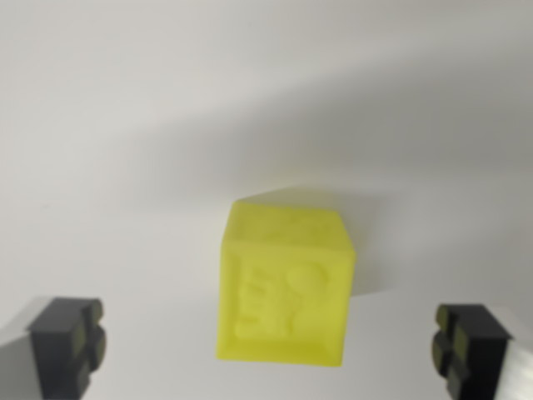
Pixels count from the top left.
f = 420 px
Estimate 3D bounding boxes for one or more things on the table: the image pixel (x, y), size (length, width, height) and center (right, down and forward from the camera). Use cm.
- yellow cube block: [286, 273]; [5.5, 5.3, 5.4]; [0.8, 3.5, 19.5] cm

